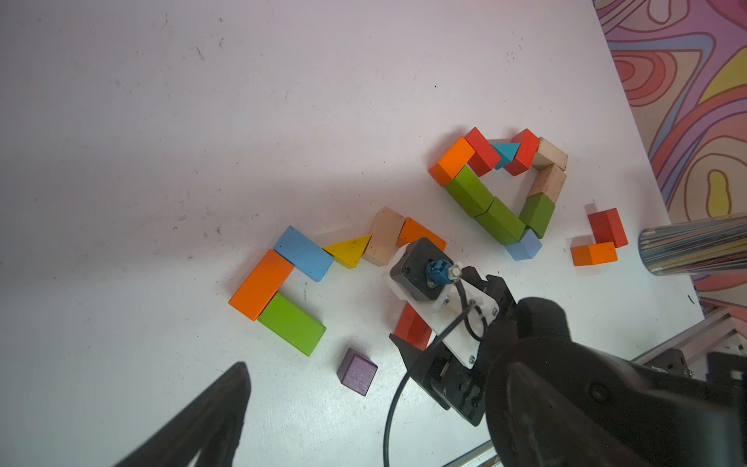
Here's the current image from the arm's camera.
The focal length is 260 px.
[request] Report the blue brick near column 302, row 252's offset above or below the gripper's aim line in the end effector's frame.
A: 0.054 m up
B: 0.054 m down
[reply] B
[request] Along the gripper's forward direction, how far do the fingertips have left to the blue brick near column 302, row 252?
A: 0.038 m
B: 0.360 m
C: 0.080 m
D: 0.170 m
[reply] D
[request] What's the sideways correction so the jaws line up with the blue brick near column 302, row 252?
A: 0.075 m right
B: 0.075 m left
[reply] B
